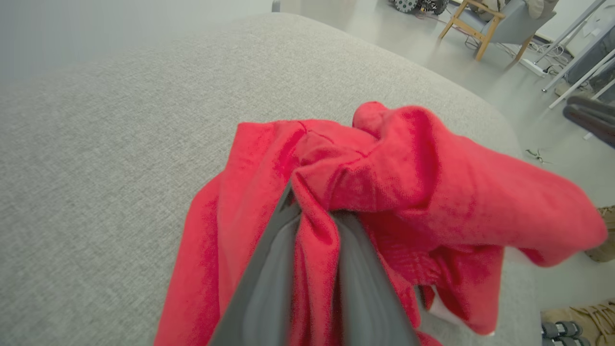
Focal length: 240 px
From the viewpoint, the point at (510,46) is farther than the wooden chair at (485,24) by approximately 0.42 metres.
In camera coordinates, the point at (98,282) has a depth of 0.10 metres.
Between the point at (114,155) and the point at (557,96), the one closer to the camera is the point at (114,155).
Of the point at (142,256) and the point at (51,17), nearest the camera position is the point at (142,256).
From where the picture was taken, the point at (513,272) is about 0.17 metres away.
